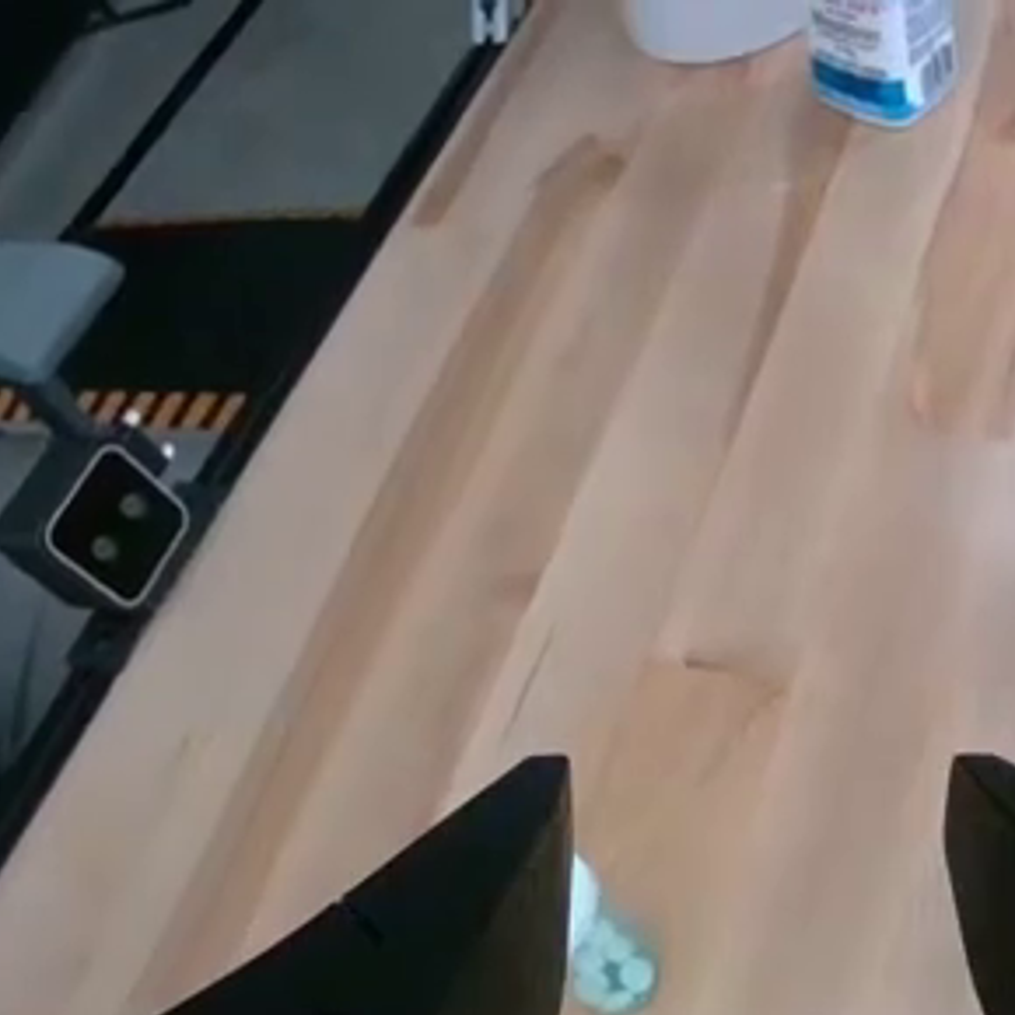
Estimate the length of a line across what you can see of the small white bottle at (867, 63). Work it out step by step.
True size ≈ 5.5 cm
Opposite edges: (813, 63), (957, 63)
Apparent size = 957 - 813 = 144 px
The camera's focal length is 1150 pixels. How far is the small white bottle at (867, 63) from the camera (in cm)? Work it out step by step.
Depth = focal length · true size / apparent size = 1150 · 5.5 / 144 = 43.9 cm
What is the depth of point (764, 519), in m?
0.356
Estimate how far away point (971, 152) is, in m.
0.423
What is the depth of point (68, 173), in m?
2.584
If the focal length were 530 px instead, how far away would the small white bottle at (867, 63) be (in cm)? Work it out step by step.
Depth = focal length · true size / apparent size = 530 · 5.5 / 144 = 20.2 cm
